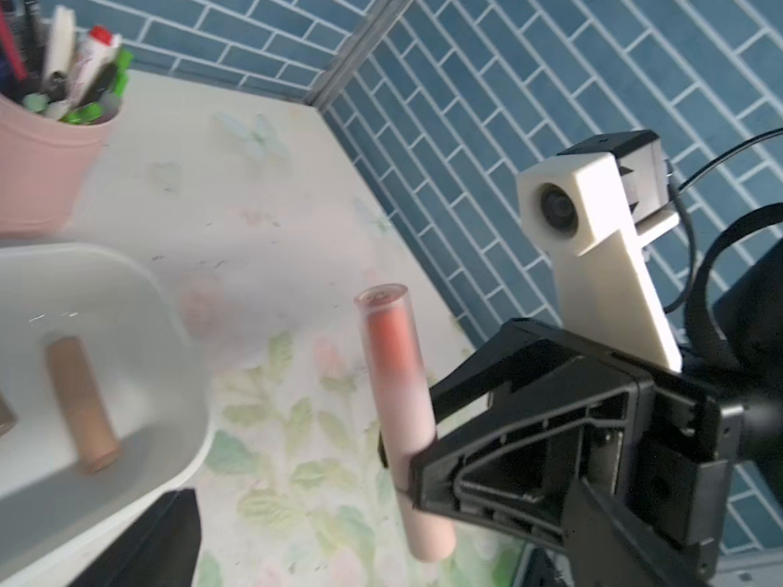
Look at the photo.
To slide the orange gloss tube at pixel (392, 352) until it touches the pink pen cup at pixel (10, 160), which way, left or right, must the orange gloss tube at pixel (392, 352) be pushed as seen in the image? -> left
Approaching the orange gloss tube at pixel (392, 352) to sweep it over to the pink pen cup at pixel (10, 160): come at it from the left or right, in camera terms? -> right
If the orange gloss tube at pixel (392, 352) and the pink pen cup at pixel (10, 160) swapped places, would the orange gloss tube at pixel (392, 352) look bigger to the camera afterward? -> no
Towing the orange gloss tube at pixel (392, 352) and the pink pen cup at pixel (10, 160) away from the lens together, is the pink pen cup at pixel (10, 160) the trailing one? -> no
